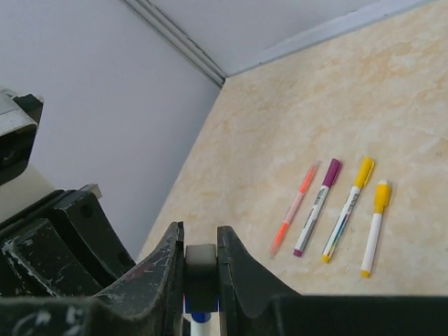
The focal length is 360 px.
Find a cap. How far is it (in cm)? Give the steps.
Pixel: (335, 167)
Endpoints: (327, 185), (337, 160)
Apparent span = sqrt((337 - 327)**2 + (185 - 160)**2) = 27 px
Physical span ~ 3.8 cm
Distance from the camera = focal length * physical span / apparent span = 360 * 3.8 / 27 = 50.7 cm
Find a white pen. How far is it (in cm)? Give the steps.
Pixel: (383, 188)
Endpoints: (362, 275), (386, 181)
Apparent span = sqrt((386 - 362)**2 + (275 - 181)**2) = 97 px
Physical span ~ 11.1 cm
Distance from the camera = focal length * physical span / apparent span = 360 * 11.1 / 97 = 41.2 cm
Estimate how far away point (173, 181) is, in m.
0.891
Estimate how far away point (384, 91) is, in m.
0.488
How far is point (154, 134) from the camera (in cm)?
86.1
